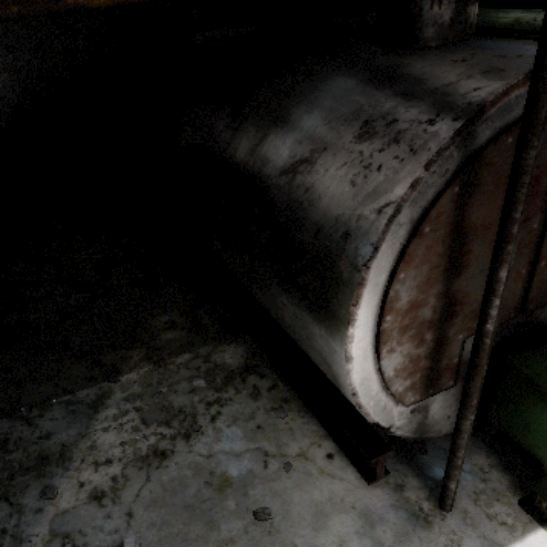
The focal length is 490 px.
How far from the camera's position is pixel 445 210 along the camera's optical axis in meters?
3.61

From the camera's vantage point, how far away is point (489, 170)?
11.9ft

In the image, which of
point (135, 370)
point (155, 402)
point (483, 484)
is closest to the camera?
point (483, 484)

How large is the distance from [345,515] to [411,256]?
2643 mm

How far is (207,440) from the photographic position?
5.48 m

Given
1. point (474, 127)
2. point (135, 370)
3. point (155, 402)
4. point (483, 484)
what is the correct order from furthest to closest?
point (135, 370)
point (155, 402)
point (483, 484)
point (474, 127)

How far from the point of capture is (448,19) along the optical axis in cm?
423

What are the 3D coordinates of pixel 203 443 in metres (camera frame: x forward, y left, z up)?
(5.44, 0.81, -1.86)

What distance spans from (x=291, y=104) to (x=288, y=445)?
3531 mm

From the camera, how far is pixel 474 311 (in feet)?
14.4

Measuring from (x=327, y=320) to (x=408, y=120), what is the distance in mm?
1623

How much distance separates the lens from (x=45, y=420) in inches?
223

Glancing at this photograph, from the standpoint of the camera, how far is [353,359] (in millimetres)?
3993

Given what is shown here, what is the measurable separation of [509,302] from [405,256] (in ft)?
4.88

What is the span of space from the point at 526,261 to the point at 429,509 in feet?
7.91

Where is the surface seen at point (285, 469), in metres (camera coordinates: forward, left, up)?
(5.18, -0.08, -1.99)

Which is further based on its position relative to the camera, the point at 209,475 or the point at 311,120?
the point at 209,475

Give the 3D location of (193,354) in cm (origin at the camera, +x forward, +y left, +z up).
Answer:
(662, 111, -109)

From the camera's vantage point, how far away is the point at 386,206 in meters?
3.50

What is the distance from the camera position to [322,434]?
5570 mm

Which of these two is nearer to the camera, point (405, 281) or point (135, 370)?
point (405, 281)

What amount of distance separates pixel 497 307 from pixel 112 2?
306 cm
